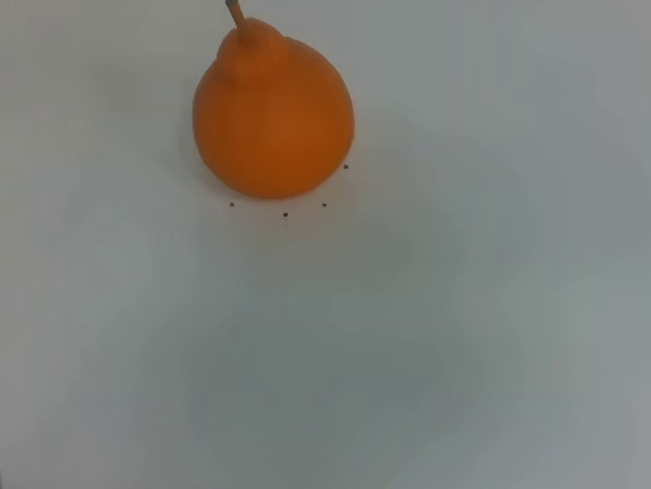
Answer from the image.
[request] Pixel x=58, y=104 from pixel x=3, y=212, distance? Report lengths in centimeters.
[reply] 8.3 centimetres
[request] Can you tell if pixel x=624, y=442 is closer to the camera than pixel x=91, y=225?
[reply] yes
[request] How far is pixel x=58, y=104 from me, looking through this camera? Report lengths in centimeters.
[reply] 53.7 centimetres
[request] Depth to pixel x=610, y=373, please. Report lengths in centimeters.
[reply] 42.6 centimetres
